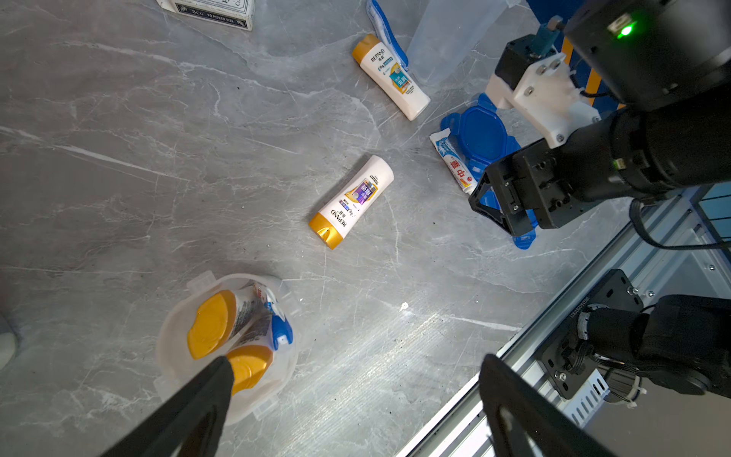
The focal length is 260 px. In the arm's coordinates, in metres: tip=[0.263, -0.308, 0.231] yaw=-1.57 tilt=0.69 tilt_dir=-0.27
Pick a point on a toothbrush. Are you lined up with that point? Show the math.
Toothbrush: at (385, 31)
Spot straight below the gripper: (317, 306)
Gap right in the picture ≈ 0.083 m
Gap up in the picture ≈ 0.351 m
Picture right, in the arm's axes = (cos(yaw), sin(yaw)) = (cos(-1.57), sin(-1.57)) = (0.001, -1.000)
Picture up, in the arm's axes = (-sin(yaw), cos(yaw)) = (1.000, 0.001)
Move = gap right × picture right + gap up × picture up = 0.083 × (0.001, -1.000) + 0.351 × (1.000, 0.001) = (0.351, -0.083) m
Goal = tip + move = (0.263, -0.308) + (0.351, -0.083) = (0.614, -0.391) m
Distance to move = √(0.351² + (-0.083)²) = 0.361 m
Lined up (within 0.02 m)? 0.361 ≥ 0.02, so no
